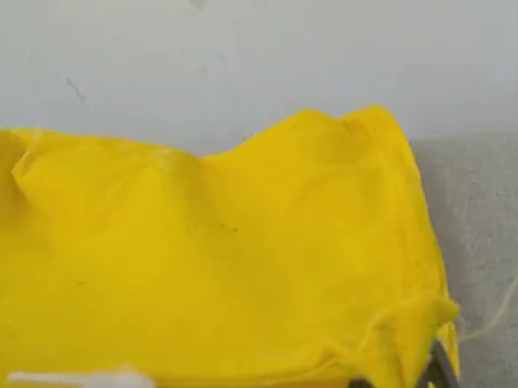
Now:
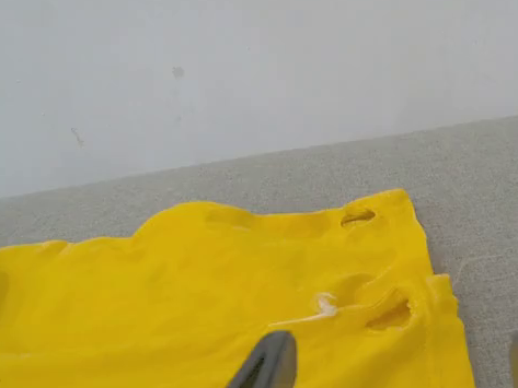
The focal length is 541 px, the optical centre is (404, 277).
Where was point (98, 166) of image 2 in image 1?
[110, 131]
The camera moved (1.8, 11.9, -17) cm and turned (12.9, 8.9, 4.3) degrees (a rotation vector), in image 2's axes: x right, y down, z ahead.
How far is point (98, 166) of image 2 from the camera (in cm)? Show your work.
Same point in image 1: (110, 131)
Lens distortion: small
With the camera's turn undone = (110, 131) rotated by (-12.9, -8.9, -4.3) degrees = (-5, 275)
Disparity in y = 275 - 166 = 109 px
Pixels from centre = 275 - 277 = -2 px
Depth = (focal length * move down - pixels from centre * move ahead) / disparity = (541 * 11.9 - (-2) * (-17)) / 109 = (6437.9 - 34) / 109 = 6403.9 / 109 = 58.8 cm
